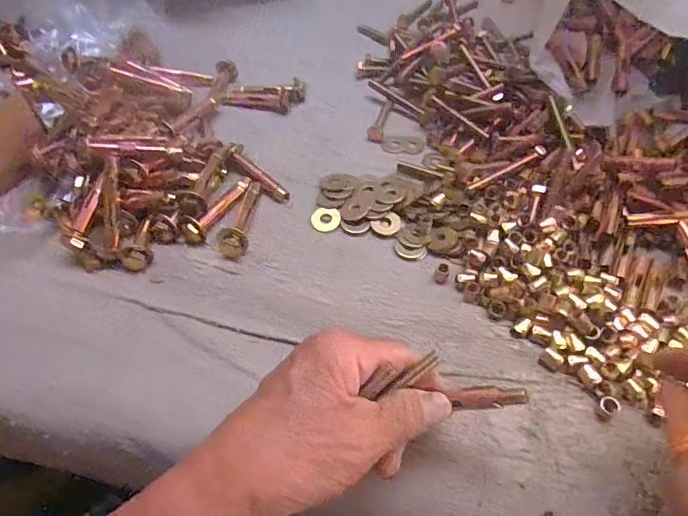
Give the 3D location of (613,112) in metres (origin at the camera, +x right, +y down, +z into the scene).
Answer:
(0.212, -0.115, 0.377)

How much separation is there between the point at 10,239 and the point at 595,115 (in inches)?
16.74

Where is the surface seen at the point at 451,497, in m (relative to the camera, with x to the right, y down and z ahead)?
(0.053, 0.119, 0.237)

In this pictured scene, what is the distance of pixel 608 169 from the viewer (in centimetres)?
33.5

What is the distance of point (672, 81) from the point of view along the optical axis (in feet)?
1.247

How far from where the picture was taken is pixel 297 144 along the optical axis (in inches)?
15.22

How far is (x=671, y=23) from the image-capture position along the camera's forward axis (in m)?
0.288

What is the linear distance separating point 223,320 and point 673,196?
0.304 metres

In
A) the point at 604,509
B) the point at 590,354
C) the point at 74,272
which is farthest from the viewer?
the point at 74,272

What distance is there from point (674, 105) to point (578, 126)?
0.087 meters

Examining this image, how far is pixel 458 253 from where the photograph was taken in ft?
1.052

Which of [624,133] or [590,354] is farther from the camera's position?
[624,133]

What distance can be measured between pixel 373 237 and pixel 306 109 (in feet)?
0.498

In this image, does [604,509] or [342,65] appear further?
[342,65]

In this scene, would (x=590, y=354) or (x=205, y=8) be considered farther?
(x=205, y=8)

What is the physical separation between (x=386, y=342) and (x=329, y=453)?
2.39 inches

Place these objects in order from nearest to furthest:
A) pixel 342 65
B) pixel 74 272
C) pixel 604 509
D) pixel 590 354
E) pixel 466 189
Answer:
pixel 604 509 → pixel 590 354 → pixel 74 272 → pixel 466 189 → pixel 342 65

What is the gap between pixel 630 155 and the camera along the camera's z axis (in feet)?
1.124

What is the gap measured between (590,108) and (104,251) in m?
0.372

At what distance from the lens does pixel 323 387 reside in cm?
19.9

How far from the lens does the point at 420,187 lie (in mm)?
349

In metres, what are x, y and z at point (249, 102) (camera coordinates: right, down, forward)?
(-0.080, -0.132, 0.408)

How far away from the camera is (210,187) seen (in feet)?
1.122
